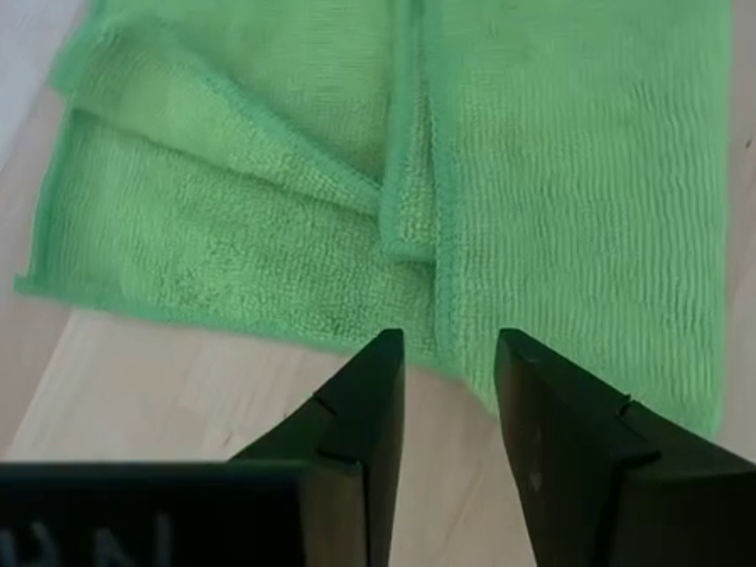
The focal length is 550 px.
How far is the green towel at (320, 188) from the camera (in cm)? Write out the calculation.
Real size ~ 21.6 cm
Endpoints: (44, 183), (724, 196)
Size in pixels = sqrt((724 - 44)**2 + (196 - 183)**2) = 680 px
Depth = focal length * real size / size in pixels = 550 * 21.6 / 680 = 17.5 cm
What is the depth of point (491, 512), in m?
0.159
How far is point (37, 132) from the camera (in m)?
0.191
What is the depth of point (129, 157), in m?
0.185
